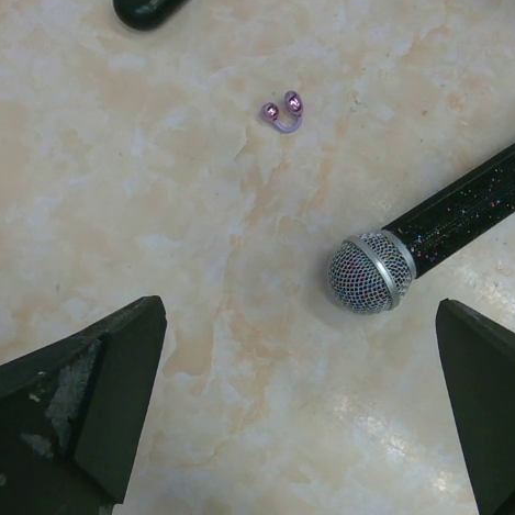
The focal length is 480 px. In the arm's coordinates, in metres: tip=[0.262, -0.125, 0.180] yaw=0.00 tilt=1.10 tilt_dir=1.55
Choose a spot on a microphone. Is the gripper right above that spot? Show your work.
Microphone: at (380, 259)
Spot straight below the gripper: (289, 339)
Offset right in the image ≈ 0.052 m
Offset up in the image ≈ 0.043 m
Image right, in the arm's axes = (cos(yaw), sin(yaw)) = (cos(0.00), sin(0.00)) = (1.000, 0.000)
Image up, in the arm's axes = (-sin(yaw), cos(yaw)) = (0.000, 1.000)
Move = offset right * image right + offset up * image up = 0.052 * (1.000, 0.000) + 0.043 * (0.000, 1.000) = (0.052, 0.043) m
Goal = tip + move = (0.262, -0.125) + (0.052, 0.043) = (0.314, -0.082) m
Distance to move = sqrt(0.052^2 + 0.043^2) = 0.067 m
Lined up (within 0.02 m)? 0.067 >= 0.02, so no
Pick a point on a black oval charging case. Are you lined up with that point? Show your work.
Black oval charging case: at (147, 10)
Spot straight below the gripper: (289, 339)
Offset right in the image ≈ -0.101 m
Offset up in the image ≈ 0.226 m
Image right, in the arm's axes = (cos(yaw), sin(yaw)) = (cos(0.00), sin(0.00)) = (1.000, 0.000)
Image up, in the arm's axes = (-sin(yaw), cos(yaw)) = (0.000, 1.000)
Move = offset right * image right + offset up * image up = -0.101 * (1.000, 0.000) + 0.226 * (0.000, 1.000) = (-0.101, 0.226) m
Goal = tip + move = (0.262, -0.125) + (-0.101, 0.226) = (0.161, 0.101) m
Distance to move = sqrt((-0.101)^2 + 0.226^2) = 0.248 m
Lined up (within 0.02 m)? 0.248 >= 0.02, so no
